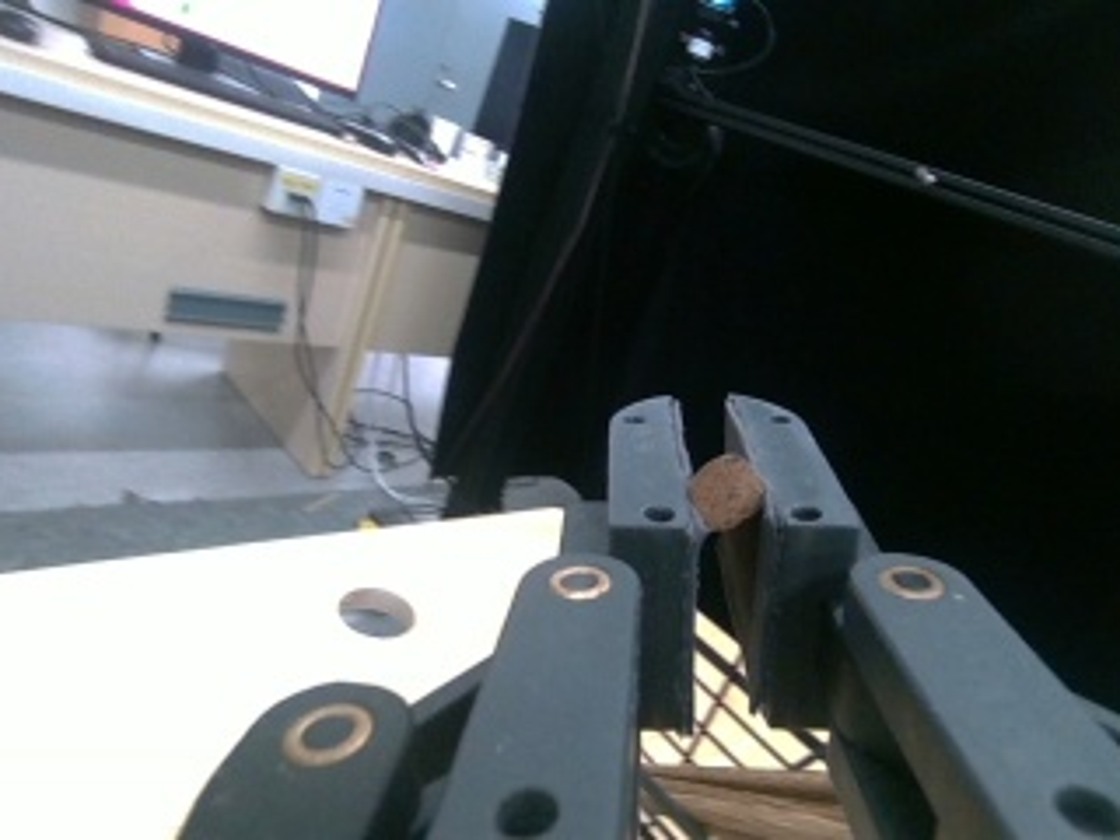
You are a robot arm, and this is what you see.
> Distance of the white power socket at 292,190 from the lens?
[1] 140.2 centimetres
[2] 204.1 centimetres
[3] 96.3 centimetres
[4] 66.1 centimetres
[1]
